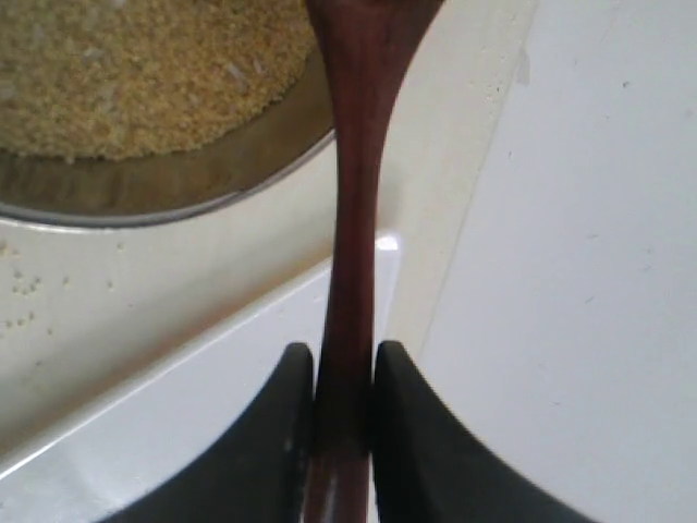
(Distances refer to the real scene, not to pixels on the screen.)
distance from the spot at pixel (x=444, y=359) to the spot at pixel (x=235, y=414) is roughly 252 millimetres
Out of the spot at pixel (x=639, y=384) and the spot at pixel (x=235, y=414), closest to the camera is the spot at pixel (x=235, y=414).
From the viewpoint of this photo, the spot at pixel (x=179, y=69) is 117 millimetres away.
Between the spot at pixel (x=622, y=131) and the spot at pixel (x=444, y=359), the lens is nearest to the spot at pixel (x=622, y=131).
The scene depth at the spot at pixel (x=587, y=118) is 325 millimetres.
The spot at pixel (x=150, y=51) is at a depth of 112 millimetres.
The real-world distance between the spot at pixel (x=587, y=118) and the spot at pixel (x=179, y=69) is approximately 278 millimetres.
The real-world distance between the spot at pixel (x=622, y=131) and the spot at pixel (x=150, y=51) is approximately 284 millimetres.
